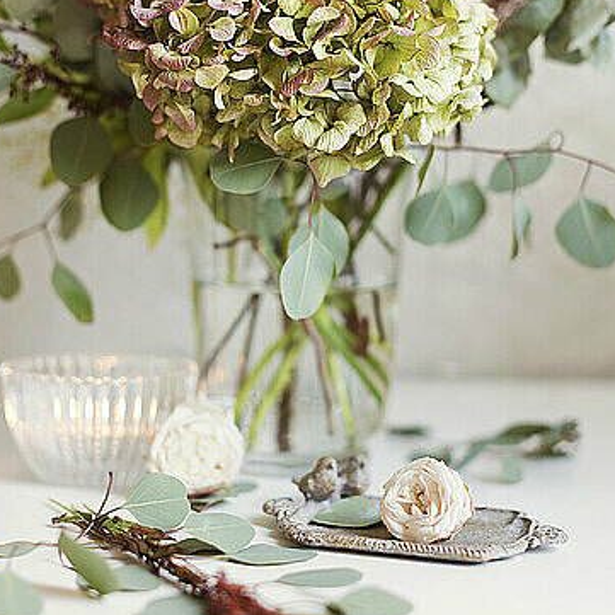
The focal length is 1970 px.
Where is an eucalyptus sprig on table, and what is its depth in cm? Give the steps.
Pixel: (506, 445)
Endpoints: (411, 454), (580, 438)
Size in pixels = √((580 - 411)² + (454 - 438)²) = 170 px
Actual size ≈ 10.6 cm
Distance from the camera = focal length · actual size / size in pixels = 1970 · 10.6 / 170 = 122.8 cm
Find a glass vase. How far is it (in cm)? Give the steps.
Pixel: (276, 348)
Endpoints: (287, 164), (304, 464)
Size in pixels = √((304 - 287)² + (464 - 164)²) = 300 px
Actual size ≈ 18.2 cm
Distance from the camera = focal length · actual size / size in pixels = 1970 · 18.2 / 300 = 119.5 cm
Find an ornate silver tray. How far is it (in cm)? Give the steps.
Pixel: (379, 540)
Endpoints: (276, 523), (566, 540)
Size in pixels = √((566 - 276)² + (540 - 523)²) = 290 px
Actual size ≈ 15.3 cm
Distance from the camera = focal length · actual size / size in pixels = 1970 · 15.3 / 290 = 103.9 cm
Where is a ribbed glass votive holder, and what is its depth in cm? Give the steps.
Pixel: (91, 413)
Endpoints: (9, 426), (193, 394)
Size in pixels = √((193 - 9)² + (426 - 394)²) = 187 px
Actual size ≈ 10.8 cm
Distance from the camera = focal length · actual size / size in pixels = 1970 · 10.8 / 187 = 113.8 cm
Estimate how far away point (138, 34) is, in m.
1.083
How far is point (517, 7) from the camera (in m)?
1.215
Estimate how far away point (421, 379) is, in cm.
145.6
